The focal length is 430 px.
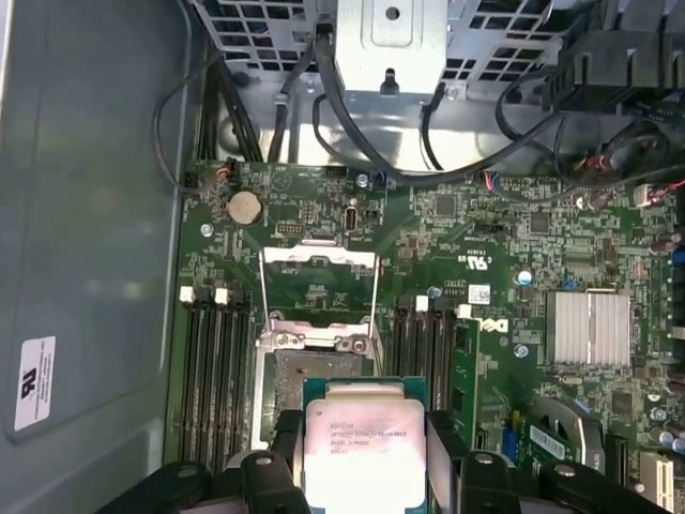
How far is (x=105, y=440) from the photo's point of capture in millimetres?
195

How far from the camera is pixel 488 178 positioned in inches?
9.56

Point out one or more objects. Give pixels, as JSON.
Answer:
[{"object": "cpu cover", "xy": [322, 254]}]

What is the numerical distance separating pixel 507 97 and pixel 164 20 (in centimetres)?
21.4

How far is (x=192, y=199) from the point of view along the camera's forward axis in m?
0.264

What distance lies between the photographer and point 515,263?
257 millimetres

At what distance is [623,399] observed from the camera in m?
0.249

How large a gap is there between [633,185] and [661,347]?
0.099 meters

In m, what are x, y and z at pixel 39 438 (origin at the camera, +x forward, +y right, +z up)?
(0.151, -0.109, -0.064)

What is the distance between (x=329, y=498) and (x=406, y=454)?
0.032 meters

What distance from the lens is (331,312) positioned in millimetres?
257

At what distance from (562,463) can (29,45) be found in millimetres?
192

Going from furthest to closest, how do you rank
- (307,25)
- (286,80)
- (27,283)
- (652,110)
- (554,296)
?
(286,80) → (554,296) → (307,25) → (652,110) → (27,283)

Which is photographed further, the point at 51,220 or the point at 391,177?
the point at 391,177

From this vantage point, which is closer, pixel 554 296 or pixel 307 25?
pixel 307 25

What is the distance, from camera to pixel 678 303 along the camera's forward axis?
25.3 centimetres

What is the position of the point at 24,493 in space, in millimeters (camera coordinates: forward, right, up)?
(146, -109, -80)

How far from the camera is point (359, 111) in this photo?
11.01 inches
